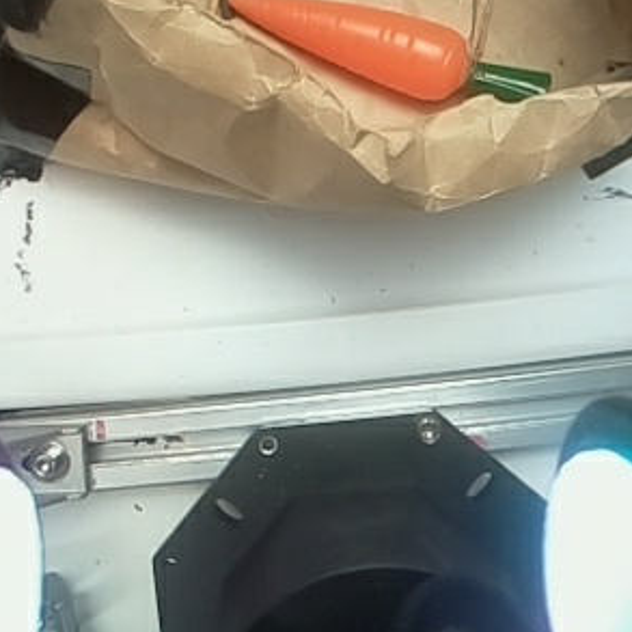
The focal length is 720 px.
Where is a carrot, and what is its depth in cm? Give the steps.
Position in the image: (417, 57)
Opposite edges: (374, 80), (397, 13)
Size in the image = √((397 − 374)² + (80 − 13)²) = 71 px
Physical size ≈ 2.7 cm
Depth = focal length × physical size / size in the image = 720 × 2.7 / 71 = 27.4 cm
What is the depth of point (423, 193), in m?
0.170
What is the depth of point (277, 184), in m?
0.190
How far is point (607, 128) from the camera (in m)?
0.177
